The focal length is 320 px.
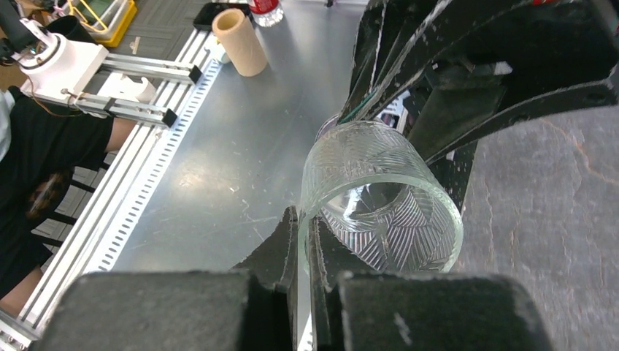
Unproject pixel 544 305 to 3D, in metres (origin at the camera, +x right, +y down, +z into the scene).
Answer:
(0.279, 0.151, 0.367)

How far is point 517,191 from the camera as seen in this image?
425 millimetres

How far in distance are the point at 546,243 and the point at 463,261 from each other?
0.337 ft

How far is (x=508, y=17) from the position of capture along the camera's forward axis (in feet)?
0.47

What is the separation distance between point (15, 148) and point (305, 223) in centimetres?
96.0

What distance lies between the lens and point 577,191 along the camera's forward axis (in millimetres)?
408

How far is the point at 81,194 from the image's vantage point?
1.45 meters

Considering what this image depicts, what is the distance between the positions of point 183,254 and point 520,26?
1.633ft

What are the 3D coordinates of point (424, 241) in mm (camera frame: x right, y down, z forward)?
(55, 31, 149)

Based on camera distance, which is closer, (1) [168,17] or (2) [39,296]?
(2) [39,296]

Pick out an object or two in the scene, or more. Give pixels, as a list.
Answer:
- glass (383,195)

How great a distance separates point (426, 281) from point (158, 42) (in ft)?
7.85

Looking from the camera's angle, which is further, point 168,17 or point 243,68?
point 168,17

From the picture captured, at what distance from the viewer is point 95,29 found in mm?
2024

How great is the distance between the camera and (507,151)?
44.9 centimetres

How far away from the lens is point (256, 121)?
1.868ft

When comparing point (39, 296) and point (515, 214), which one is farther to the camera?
point (39, 296)

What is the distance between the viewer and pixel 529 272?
384 millimetres
